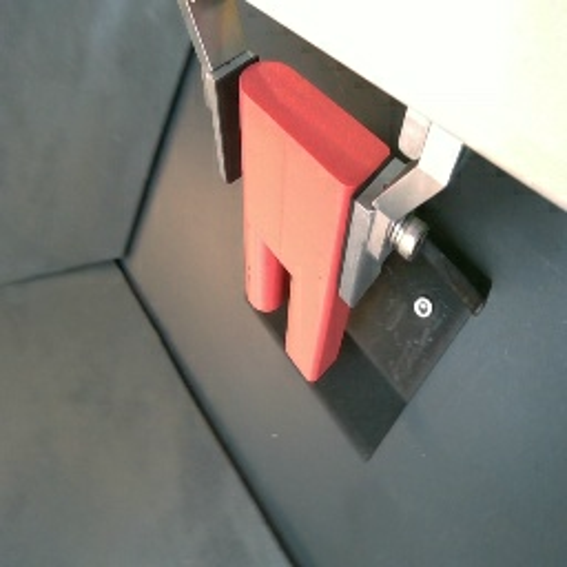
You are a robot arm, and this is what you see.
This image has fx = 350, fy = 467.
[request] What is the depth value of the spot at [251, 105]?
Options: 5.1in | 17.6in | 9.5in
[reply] 5.1in
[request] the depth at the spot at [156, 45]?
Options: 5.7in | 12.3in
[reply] 12.3in
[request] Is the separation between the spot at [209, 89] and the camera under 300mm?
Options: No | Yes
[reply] Yes
